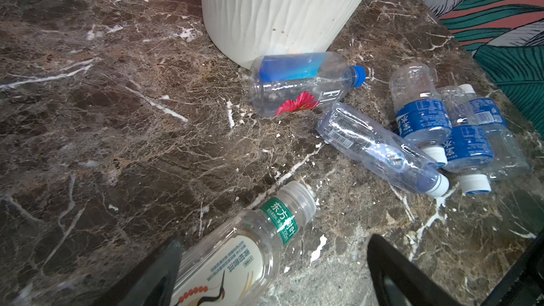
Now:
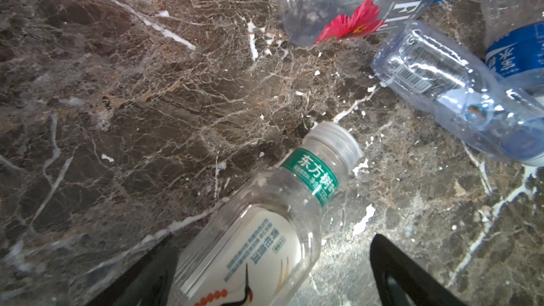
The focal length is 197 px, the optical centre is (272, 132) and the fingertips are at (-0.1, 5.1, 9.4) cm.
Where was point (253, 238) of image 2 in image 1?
[231, 253]
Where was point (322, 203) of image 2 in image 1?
[283, 241]
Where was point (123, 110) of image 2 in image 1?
[129, 169]
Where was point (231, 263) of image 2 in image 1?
[214, 268]
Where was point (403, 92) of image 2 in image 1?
[340, 147]
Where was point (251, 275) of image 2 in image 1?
[225, 279]
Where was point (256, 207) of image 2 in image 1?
[236, 233]
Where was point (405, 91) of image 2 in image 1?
[340, 147]
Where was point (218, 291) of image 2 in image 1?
[201, 286]
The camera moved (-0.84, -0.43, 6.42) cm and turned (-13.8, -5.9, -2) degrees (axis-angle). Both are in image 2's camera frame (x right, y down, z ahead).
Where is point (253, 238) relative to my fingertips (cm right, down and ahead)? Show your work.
Same point in image 1: (231, 253)
Lens distortion: small, but non-square pixels can throw off triangulation
Depth by eye ≈ 10.0 cm
Right of the camera ≈ -1.0 cm
Down from the camera ≈ 5.0 cm
From the fingertips = (right, down, depth) - fingertips = (-1.0, 5.0, 10.0) - (-0.1, 5.1, 9.4) = (-0.9, -0.1, 0.6) cm
If I closed now, would that point be between the fingertips? maybe
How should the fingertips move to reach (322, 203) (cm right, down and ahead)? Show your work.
Same point in image 1: (283, 241)
Lens distortion: small, but non-square pixels can throw off triangulation
Depth by eye ≈ 12.2 cm
Right of the camera ≈ 3.1 cm
Down from the camera ≈ 4.1 cm
From the fingertips = (right, down, depth) - fingertips = (3.1, 4.1, 12.2) - (-0.1, 5.1, 9.4) = (3.2, -1.0, 2.8) cm
If I closed now, would that point be between the fingertips? no
